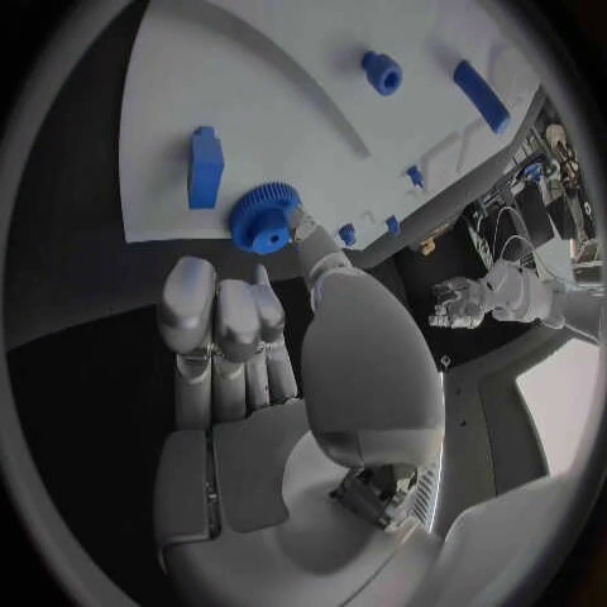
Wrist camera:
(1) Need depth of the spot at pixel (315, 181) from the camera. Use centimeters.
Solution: Somewhere near 12.2 cm.
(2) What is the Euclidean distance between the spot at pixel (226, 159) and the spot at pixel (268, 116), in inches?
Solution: Approximately 1.2 in.
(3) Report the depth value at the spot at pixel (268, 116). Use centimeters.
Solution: Close to 6.4 cm.
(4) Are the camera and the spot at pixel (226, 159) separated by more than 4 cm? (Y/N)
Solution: Y
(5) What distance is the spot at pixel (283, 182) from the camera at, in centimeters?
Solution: 11.0 cm.
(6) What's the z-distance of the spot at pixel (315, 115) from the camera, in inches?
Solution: It's 2.8 in away.
